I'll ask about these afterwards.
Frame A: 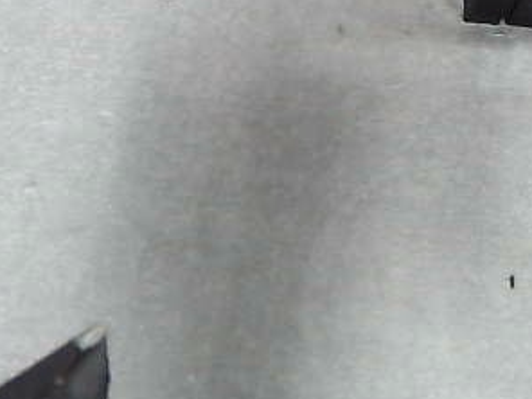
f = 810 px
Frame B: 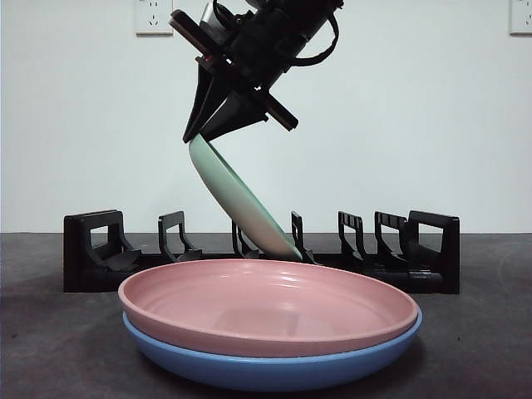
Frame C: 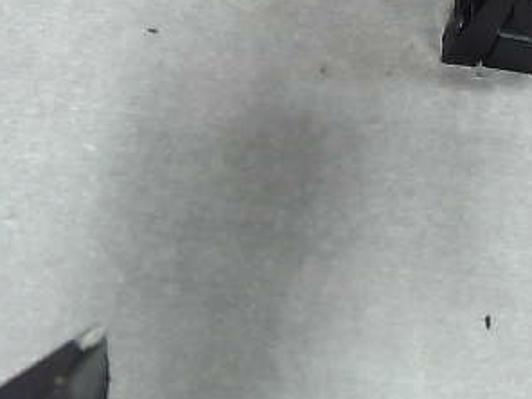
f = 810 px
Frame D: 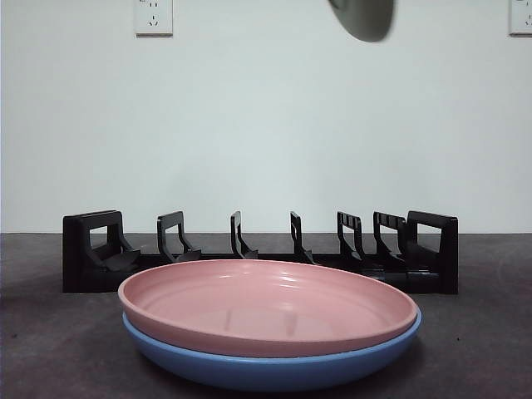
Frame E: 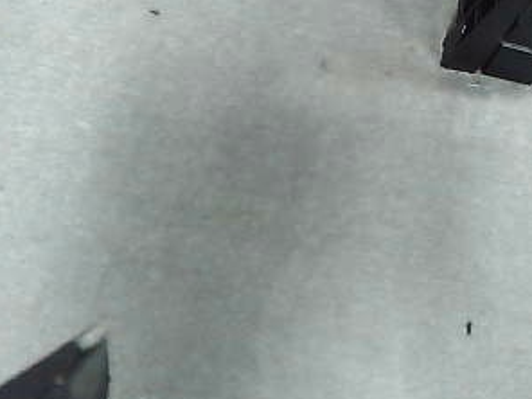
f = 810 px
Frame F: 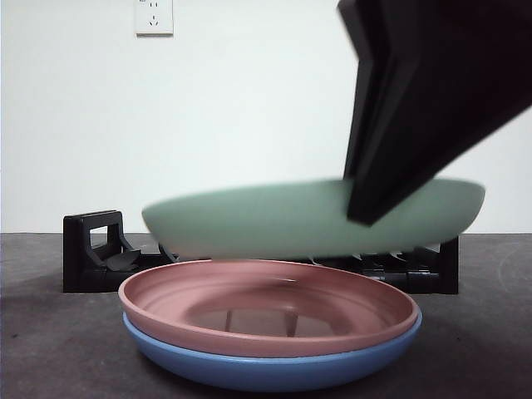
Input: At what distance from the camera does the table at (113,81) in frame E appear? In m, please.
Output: around 0.330 m
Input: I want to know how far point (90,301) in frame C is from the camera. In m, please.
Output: around 0.311 m
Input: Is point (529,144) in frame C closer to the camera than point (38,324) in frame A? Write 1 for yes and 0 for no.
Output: 0
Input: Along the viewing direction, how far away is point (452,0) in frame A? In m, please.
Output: around 0.346 m
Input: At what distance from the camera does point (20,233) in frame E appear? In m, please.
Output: around 0.310 m
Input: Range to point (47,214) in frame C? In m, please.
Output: around 0.318 m
